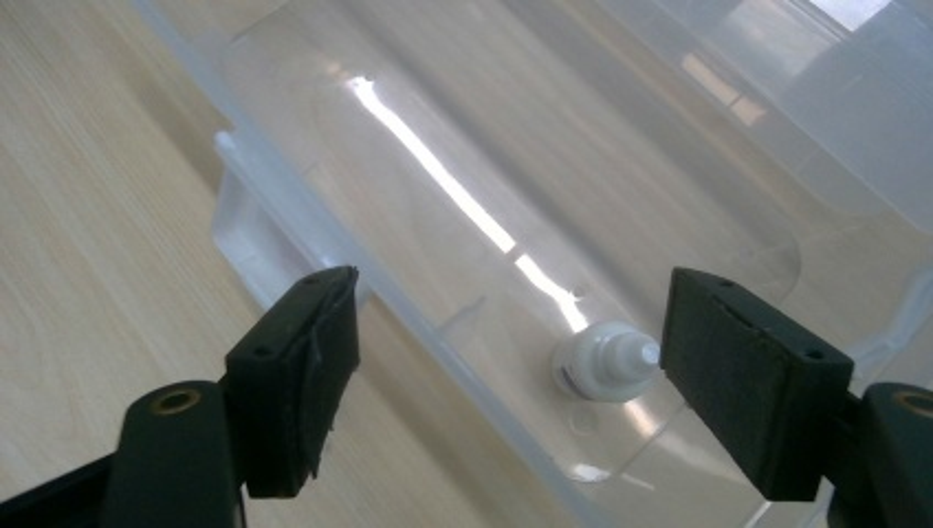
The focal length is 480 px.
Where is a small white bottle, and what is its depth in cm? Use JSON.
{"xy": [604, 361], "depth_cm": 17.4}
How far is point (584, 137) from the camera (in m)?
0.259
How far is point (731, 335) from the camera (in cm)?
8.1
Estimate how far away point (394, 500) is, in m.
0.212
